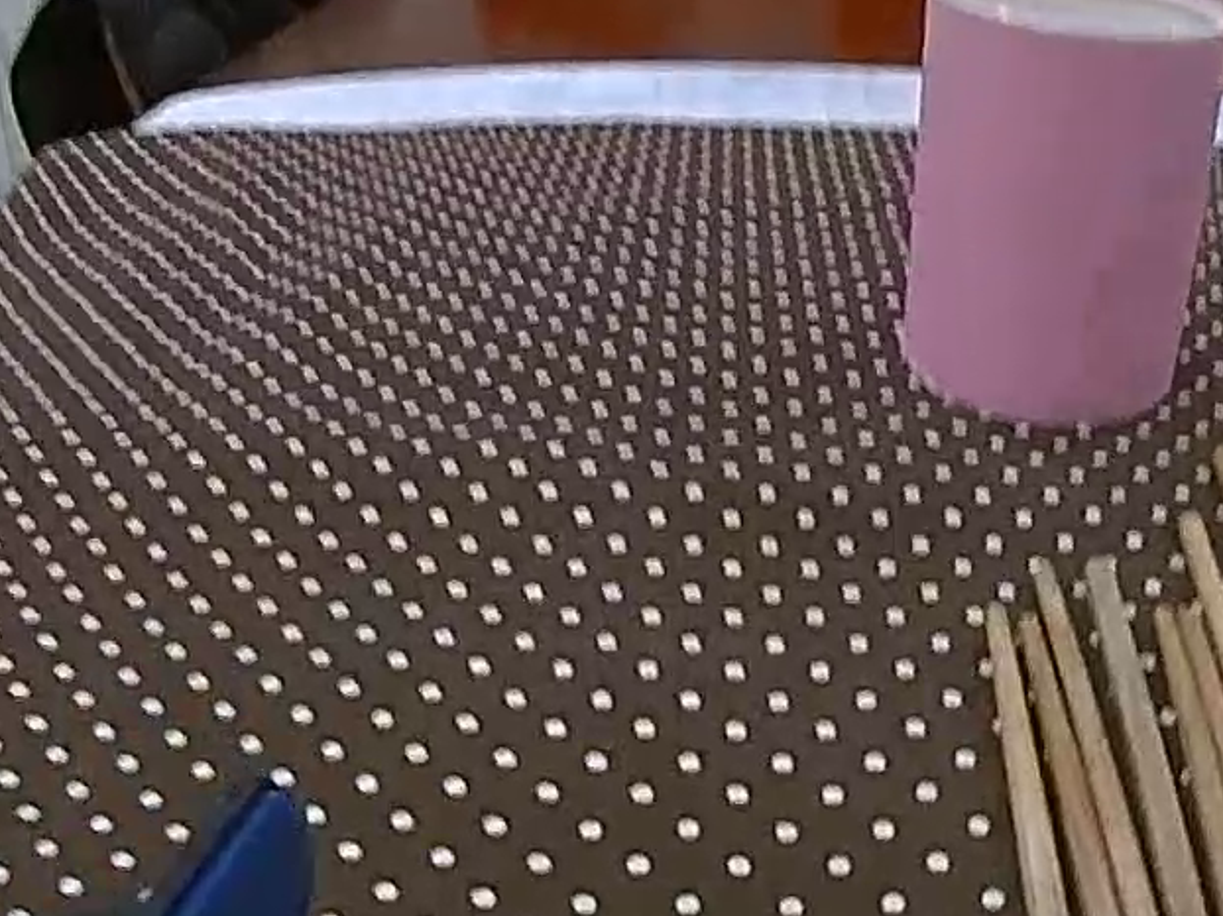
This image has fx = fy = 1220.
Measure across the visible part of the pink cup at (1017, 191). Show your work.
Actual span ~ 7.9 cm
Edges: (912, 183), (1208, 206)
Apparent span = sqrt((1208 - 912)**2 + (206 - 183)**2) = 297 px
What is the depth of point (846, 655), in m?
0.248
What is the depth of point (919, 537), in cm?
28.1
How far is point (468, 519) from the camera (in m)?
0.280
